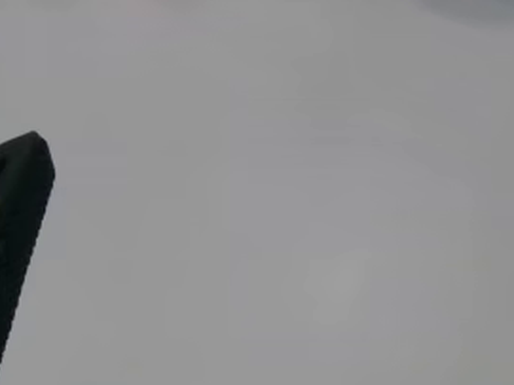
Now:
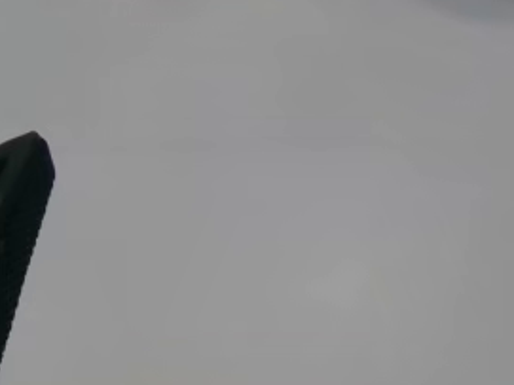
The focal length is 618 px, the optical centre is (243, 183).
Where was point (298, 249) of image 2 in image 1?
[298, 248]
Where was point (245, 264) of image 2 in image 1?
[246, 263]
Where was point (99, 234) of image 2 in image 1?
[101, 233]
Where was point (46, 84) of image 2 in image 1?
[48, 86]
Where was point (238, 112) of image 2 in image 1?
[238, 114]
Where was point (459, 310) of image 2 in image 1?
[457, 307]
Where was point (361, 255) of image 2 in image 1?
[360, 253]
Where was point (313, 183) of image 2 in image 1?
[313, 183]
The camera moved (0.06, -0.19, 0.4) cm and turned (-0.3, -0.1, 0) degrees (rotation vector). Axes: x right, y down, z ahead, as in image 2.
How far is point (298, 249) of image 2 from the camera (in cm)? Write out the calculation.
Same point in image 1: (298, 248)
Lens distortion: small
Without the rotation = (298, 248) rotated by (0.3, 0.1, 0) degrees = (299, 245)
Disparity in y = 245 - 249 = -4 px, too small to triangulate
Depth by eye ≈ 28.8 cm
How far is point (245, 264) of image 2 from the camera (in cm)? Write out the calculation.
Same point in image 1: (246, 263)
Lens distortion: small
Without the rotation = (246, 263) rotated by (0.3, 0.1, 0) degrees = (247, 260)
Disparity in y = 260 - 264 = -4 px, too small to triangulate
Depth by eye ≈ 28.1 cm
